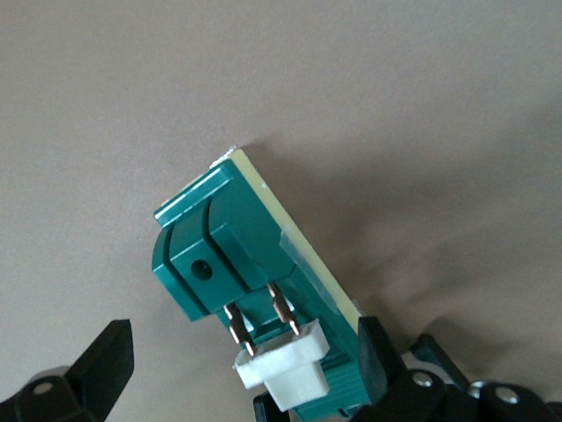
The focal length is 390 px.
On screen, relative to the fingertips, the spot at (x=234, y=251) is higher.
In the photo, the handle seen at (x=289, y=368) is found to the right of the gripper.
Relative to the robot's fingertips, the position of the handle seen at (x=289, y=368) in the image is lower.
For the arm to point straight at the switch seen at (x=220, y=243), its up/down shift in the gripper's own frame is 4.2 cm up.
